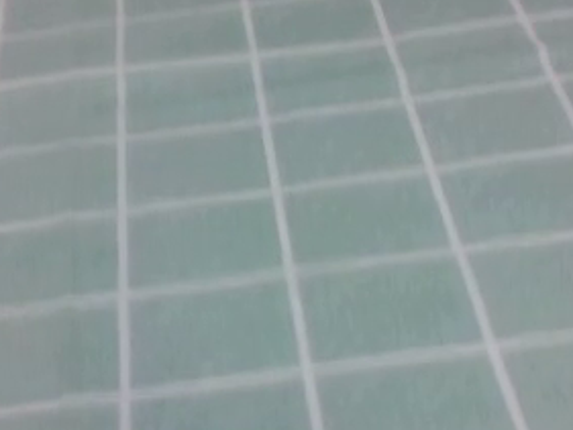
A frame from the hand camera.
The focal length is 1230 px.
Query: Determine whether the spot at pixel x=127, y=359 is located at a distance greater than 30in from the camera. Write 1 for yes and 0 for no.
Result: 0
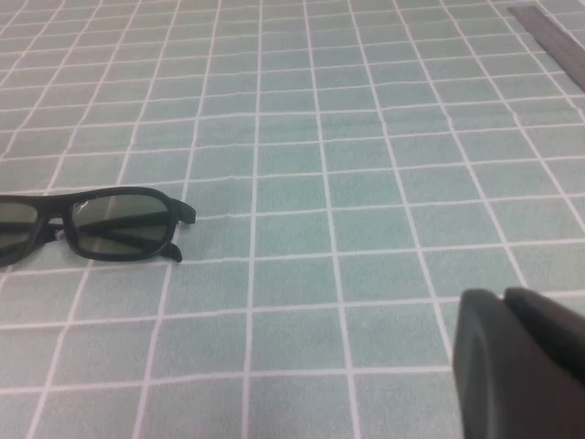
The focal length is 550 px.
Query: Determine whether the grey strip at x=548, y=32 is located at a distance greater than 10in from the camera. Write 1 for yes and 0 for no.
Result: 1
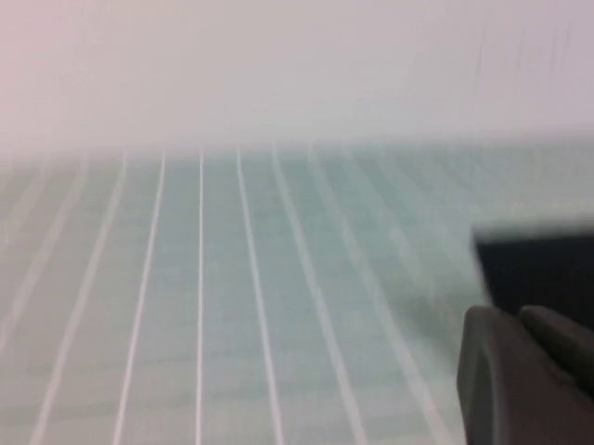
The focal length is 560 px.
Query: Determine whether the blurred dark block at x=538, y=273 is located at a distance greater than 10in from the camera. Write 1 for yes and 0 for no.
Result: 1
